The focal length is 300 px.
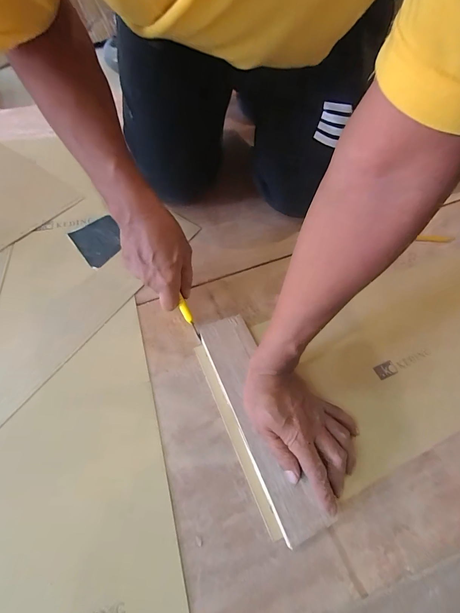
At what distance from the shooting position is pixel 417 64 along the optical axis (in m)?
0.149

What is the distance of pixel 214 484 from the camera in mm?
331

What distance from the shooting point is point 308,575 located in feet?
0.974

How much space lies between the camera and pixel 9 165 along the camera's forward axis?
1.971 feet

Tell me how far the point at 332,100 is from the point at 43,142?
22.28 inches

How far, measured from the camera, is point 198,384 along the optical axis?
0.391 m

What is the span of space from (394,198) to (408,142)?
0.116 ft

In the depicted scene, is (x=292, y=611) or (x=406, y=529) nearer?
(x=292, y=611)

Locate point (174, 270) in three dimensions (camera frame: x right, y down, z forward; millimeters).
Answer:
(-68, -45, 372)

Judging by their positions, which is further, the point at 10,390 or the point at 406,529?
the point at 10,390

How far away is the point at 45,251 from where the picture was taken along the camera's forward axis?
48.9 centimetres

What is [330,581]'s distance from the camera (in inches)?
11.59

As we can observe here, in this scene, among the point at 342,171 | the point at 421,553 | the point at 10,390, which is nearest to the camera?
the point at 342,171

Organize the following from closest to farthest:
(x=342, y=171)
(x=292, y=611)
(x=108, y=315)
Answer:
(x=342, y=171)
(x=292, y=611)
(x=108, y=315)

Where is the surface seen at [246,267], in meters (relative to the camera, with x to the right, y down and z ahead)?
(0.027, -0.067, 0.514)

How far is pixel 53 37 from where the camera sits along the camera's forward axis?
0.922ft

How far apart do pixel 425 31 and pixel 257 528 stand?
1.315 ft

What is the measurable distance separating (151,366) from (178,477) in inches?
5.32

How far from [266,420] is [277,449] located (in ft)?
0.114

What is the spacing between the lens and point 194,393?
383 mm

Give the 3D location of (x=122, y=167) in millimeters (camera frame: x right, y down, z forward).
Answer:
(-116, -150, 326)

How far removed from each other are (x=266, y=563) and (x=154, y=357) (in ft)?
0.829

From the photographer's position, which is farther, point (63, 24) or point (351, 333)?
point (351, 333)
